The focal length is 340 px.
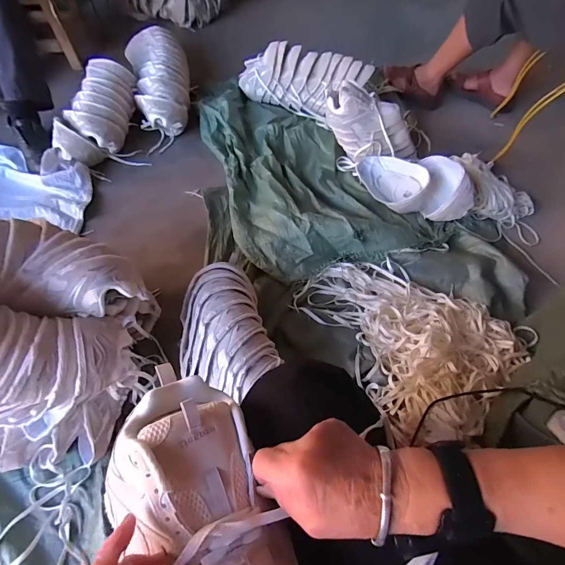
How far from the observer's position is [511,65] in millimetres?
1236

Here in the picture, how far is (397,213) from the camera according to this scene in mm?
1027

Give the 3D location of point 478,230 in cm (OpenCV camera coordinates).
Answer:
(58.6, -15.5, 101.2)

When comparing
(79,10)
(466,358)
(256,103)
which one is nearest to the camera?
(466,358)

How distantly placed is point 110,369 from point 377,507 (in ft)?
1.596

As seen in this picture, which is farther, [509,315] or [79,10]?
[79,10]

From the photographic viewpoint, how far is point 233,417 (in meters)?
0.312

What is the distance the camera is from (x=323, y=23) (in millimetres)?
1624

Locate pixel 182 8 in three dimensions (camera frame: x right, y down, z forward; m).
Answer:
(-0.455, -1.256, 1.649)

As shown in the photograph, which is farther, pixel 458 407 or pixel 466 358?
pixel 466 358

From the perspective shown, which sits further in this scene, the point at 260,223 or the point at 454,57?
the point at 454,57

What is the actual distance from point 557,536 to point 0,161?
1.542 metres

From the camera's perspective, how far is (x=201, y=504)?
26.8cm

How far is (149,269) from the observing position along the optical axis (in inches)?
36.92

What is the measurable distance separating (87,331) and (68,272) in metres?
0.109

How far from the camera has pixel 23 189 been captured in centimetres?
109.9

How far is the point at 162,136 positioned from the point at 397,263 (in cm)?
91.2

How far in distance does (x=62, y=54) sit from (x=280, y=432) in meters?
1.741

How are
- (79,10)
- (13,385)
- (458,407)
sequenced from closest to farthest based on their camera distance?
(13,385), (458,407), (79,10)

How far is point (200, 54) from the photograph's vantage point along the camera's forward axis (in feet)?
5.086

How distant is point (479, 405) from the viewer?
0.652 meters

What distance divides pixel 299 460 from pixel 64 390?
0.462 m

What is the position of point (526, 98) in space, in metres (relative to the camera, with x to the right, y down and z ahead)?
(0.867, -0.652, 1.211)
